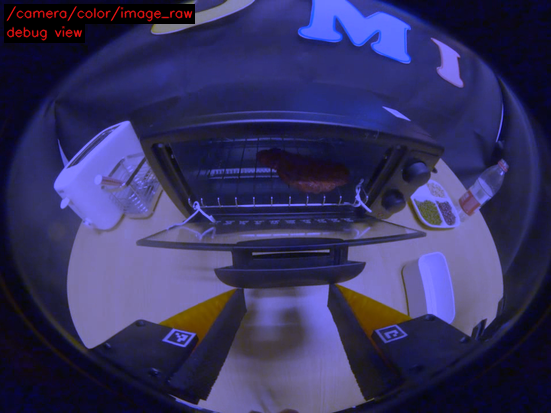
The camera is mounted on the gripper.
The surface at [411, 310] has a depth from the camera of 17 cm.
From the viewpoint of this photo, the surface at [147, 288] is 22 cm away.
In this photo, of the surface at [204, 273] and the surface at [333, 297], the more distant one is the surface at [204, 273].
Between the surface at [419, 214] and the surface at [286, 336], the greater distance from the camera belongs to the surface at [419, 214].
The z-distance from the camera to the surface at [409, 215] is 30 cm.
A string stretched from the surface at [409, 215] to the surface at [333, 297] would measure 30 cm.
